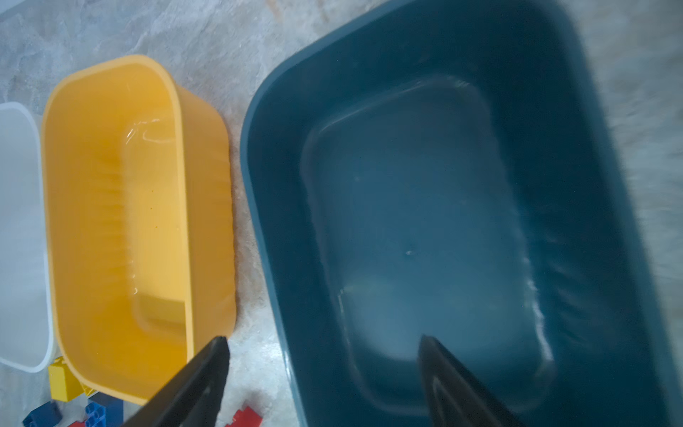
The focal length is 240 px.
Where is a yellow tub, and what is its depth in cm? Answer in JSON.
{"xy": [136, 159], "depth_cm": 26.1}
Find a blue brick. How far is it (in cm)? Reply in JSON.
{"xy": [105, 406], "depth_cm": 27.7}
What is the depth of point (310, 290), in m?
0.179
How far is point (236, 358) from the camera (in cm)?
23.6
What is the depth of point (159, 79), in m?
0.169
